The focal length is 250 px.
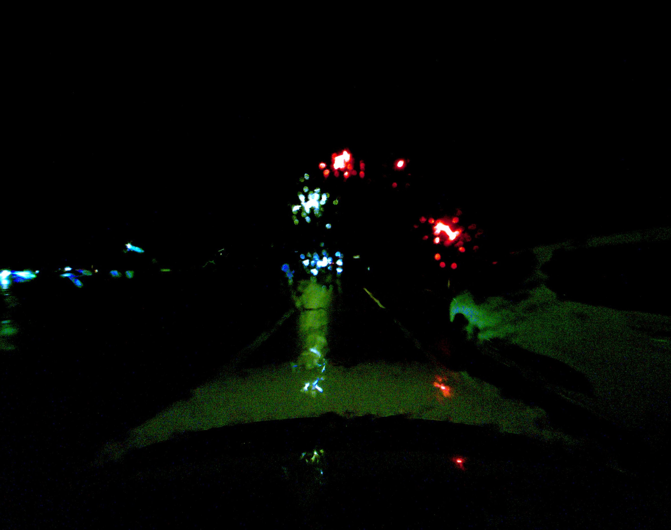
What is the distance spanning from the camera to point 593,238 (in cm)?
219

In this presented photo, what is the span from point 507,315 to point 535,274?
2.09 feet

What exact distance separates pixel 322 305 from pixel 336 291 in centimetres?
475

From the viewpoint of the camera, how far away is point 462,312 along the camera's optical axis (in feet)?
13.8

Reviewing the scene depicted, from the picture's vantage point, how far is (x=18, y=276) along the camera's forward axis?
11.5 ft

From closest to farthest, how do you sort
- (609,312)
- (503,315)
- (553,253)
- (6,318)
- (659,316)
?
(659,316)
(609,312)
(553,253)
(503,315)
(6,318)

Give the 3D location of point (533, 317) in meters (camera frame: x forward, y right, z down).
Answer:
(2.62, 2.02, 0.56)

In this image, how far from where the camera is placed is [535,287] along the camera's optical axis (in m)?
2.69

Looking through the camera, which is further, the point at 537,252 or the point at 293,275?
the point at 293,275

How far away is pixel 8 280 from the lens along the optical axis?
354 centimetres

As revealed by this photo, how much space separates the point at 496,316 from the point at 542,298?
0.75 metres

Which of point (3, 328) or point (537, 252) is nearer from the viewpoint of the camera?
point (537, 252)

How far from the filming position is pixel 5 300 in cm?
348

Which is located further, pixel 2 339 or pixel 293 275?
pixel 293 275

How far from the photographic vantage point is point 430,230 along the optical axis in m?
26.4

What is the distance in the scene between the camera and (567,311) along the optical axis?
7.50ft

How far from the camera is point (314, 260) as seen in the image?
32.1m

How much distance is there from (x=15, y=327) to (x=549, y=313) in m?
6.76

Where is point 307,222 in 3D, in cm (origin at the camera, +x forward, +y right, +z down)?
(3175, -408, -512)

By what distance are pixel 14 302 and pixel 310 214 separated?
28.8 metres

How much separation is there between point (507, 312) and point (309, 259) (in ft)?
97.0

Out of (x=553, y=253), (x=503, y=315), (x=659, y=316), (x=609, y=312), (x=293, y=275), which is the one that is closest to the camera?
(x=659, y=316)

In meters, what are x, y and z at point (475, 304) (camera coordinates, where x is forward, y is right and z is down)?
(3.84, 2.06, 0.62)
